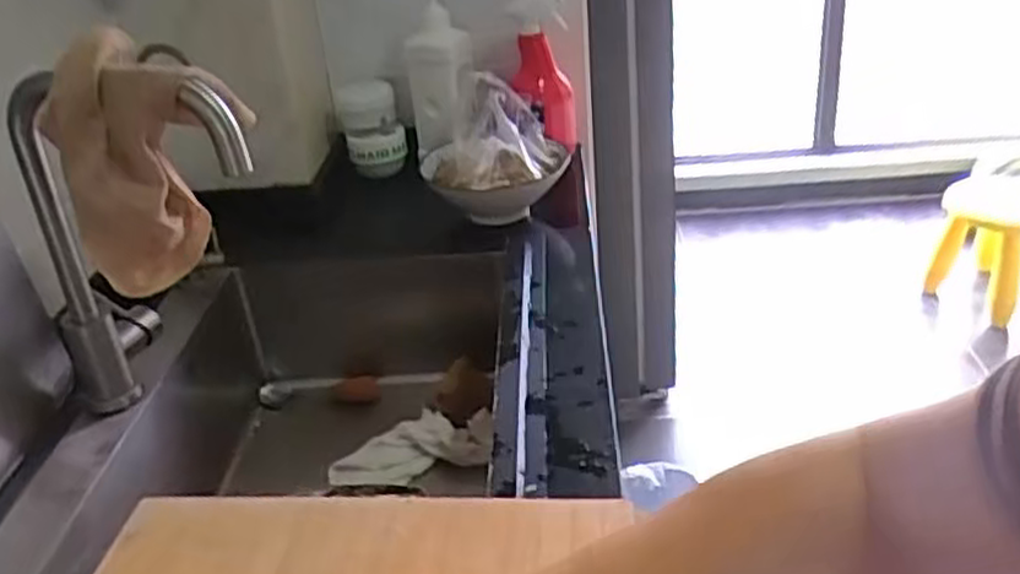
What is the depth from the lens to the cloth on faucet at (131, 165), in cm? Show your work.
Edge pixels: (199, 66), (111, 287)
True size across the line of sight ~ 19.0 cm
Size in the image = sqrt((199 - 111)**2 + (287 - 66)**2) = 238 px
Focal length ~ 880 px
Depth = focal length * true size / size in the image = 880 * 19.0 / 238 = 70.3 cm
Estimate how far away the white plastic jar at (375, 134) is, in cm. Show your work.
Edge pixels: (358, 80), (386, 177)
True size across the line of sight ~ 14.6 cm
Size in the image = sqrt((386 - 358)**2 + (177 - 80)**2) = 101 px
Depth = focal length * true size / size in the image = 880 * 14.6 / 101 = 127.2 cm
